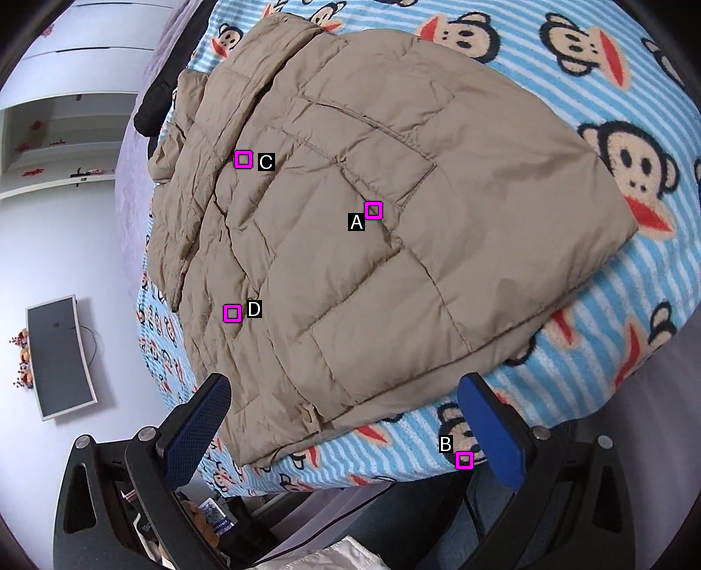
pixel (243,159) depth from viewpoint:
24.8 centimetres
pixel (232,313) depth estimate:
28.8 centimetres
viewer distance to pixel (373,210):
16.1 centimetres
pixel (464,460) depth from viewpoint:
16.3 centimetres
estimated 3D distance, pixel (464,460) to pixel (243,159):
34.2 centimetres
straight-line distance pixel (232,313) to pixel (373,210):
20.3 centimetres
